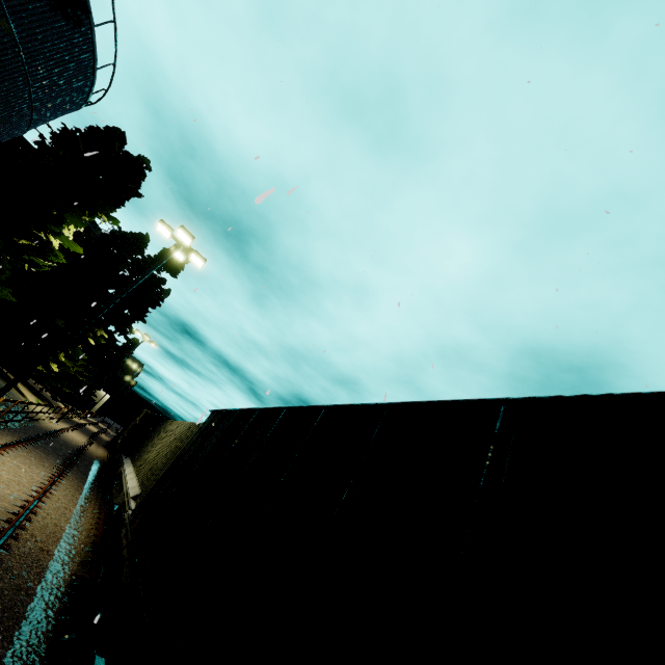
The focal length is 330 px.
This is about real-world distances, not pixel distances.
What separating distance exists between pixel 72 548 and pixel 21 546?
1907 millimetres

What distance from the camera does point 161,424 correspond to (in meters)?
17.9

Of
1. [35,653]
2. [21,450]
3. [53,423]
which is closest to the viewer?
[35,653]

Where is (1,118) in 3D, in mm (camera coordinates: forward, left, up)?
(13414, 13351, 8614)

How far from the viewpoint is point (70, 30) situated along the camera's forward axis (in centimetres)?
1277

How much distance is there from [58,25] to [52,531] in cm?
1724

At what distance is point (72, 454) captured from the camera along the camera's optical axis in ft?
63.8

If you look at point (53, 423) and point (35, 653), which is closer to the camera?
point (35, 653)

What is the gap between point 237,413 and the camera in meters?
6.87

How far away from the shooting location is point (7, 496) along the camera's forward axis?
8.86 m

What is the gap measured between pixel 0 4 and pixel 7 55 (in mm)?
1514

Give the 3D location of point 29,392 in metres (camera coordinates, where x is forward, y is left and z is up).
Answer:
(30.28, 27.58, -5.44)

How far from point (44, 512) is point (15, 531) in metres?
2.39

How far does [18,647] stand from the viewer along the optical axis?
4.71 metres

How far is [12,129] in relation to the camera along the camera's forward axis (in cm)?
1462

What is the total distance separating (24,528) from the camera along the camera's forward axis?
25.0 feet

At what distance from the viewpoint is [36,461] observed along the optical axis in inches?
535

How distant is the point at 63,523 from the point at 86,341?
70.0ft

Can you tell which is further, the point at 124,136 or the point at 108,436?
the point at 108,436

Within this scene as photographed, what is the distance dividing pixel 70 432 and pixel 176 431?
2232cm

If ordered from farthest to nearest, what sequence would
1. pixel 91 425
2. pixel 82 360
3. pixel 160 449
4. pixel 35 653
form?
1. pixel 91 425
2. pixel 82 360
3. pixel 160 449
4. pixel 35 653

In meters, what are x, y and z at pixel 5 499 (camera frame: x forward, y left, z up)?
(8.60, 8.45, -4.31)

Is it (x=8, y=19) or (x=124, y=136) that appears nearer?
(x=8, y=19)
